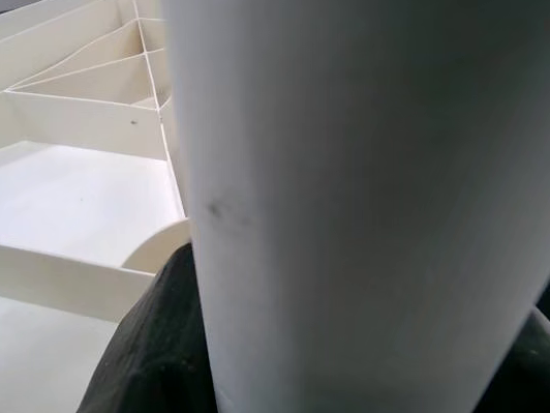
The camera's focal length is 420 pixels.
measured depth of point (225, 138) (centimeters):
5.1
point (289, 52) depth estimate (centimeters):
4.2
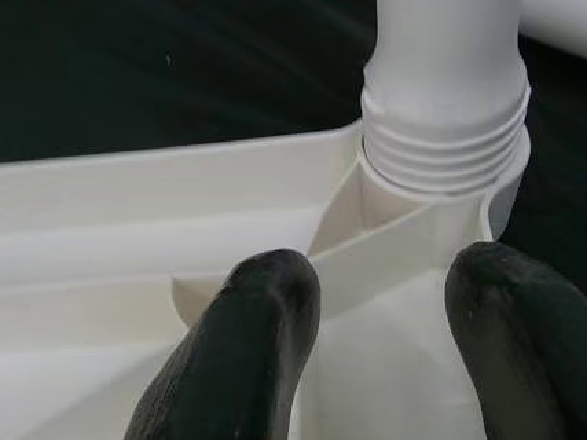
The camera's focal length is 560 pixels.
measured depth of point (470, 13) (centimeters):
14.1
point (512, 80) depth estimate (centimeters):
15.9
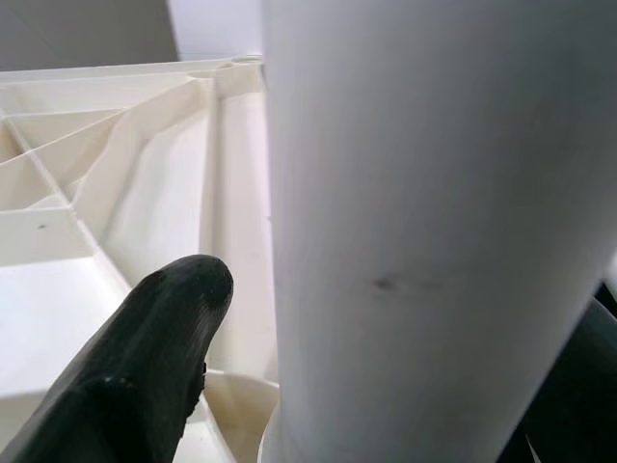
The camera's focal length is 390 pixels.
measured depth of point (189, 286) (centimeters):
7.8
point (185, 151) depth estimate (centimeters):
30.8
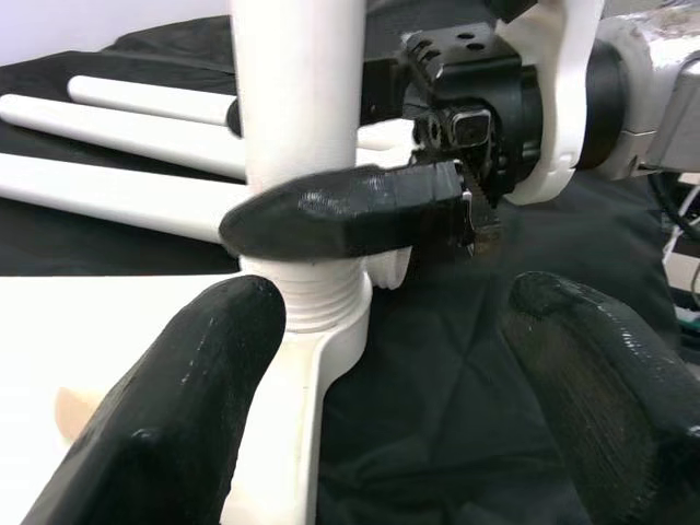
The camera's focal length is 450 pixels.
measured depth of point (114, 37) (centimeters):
58.8
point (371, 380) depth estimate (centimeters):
20.0
